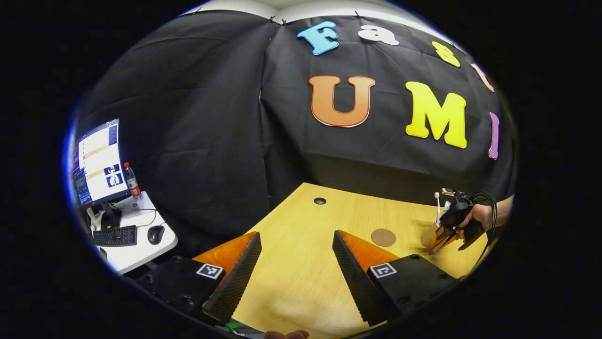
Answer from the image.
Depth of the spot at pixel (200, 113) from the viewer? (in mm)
The spot at pixel (200, 113) sits 595 mm from the camera.
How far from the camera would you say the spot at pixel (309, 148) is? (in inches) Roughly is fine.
The spot at pixel (309, 148) lies at roughly 28 in from the camera.
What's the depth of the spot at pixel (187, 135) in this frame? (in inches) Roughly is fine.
In this image, the depth of the spot at pixel (187, 135) is roughly 23 in.
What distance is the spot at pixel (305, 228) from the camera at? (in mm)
Looking through the camera, the spot at pixel (305, 228) is about 412 mm away.
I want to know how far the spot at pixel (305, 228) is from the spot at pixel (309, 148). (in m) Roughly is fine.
The segment joining the spot at pixel (305, 228) and the spot at pixel (309, 148) has a length of 0.43 m.
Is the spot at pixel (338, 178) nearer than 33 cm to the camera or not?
No.
